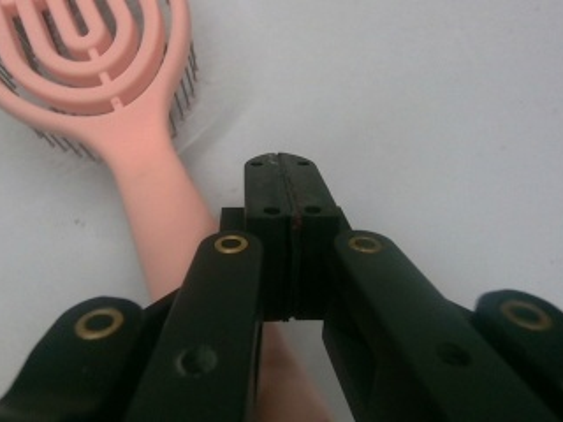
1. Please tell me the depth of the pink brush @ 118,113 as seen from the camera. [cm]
I'd estimate 11.4 cm.
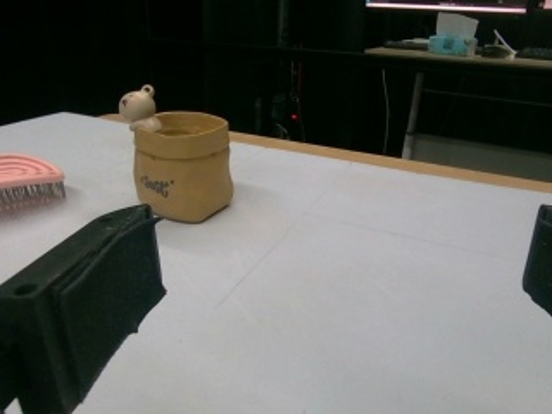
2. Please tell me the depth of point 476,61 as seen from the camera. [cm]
I'd estimate 99.0 cm.
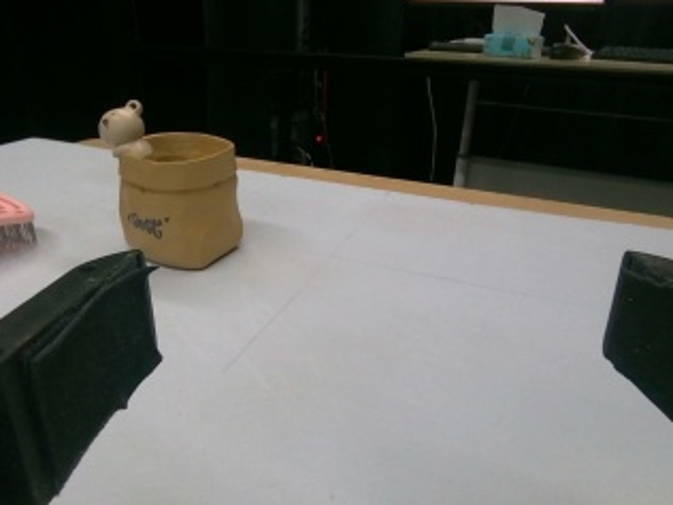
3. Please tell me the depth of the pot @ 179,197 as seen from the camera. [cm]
I'd estimate 29.2 cm.
